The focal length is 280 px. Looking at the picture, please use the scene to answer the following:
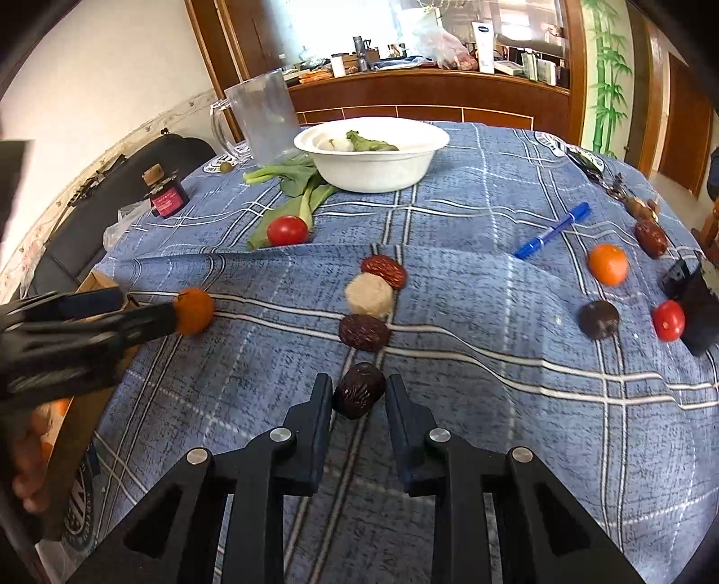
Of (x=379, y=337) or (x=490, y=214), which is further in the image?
(x=490, y=214)

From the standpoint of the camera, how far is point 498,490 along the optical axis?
6.1 centimetres

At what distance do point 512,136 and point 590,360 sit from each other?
1.149ft

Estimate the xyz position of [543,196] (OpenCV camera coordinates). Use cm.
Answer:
(18.7, -11.2, 21.0)

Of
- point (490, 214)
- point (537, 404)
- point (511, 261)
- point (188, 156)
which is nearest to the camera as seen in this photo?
point (537, 404)

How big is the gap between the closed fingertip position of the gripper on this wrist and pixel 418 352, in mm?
37

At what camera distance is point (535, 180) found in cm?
22.9

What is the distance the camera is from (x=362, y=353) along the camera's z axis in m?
0.149

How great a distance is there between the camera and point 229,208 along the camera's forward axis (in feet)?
0.996

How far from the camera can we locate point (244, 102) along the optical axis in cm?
25.6

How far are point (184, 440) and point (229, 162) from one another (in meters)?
0.454

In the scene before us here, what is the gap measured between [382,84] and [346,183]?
660 mm

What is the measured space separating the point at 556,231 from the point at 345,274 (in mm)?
175

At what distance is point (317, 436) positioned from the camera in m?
0.080

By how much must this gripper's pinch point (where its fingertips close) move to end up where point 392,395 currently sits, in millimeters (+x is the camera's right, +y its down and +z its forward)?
(14, -3, -26)

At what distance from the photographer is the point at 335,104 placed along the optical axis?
72.9cm

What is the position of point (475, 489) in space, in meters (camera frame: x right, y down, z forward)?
(0.030, 0.045, 0.053)

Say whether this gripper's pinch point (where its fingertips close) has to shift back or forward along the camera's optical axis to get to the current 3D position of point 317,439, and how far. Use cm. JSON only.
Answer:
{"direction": "back", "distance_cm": 5.0}

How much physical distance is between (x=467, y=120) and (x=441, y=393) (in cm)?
78.1

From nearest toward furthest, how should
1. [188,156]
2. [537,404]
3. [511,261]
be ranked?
[537,404] → [511,261] → [188,156]

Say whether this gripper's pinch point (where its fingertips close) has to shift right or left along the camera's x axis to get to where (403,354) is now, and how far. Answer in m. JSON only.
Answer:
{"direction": "right", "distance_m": 0.024}

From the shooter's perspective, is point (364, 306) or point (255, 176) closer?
point (364, 306)

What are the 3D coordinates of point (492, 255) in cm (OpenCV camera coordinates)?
(8.5, -3.3, 15.4)

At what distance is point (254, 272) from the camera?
21.0 centimetres

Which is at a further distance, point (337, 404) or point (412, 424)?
point (337, 404)

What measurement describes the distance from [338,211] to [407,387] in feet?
0.563

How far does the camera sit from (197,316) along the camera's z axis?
0.170 m
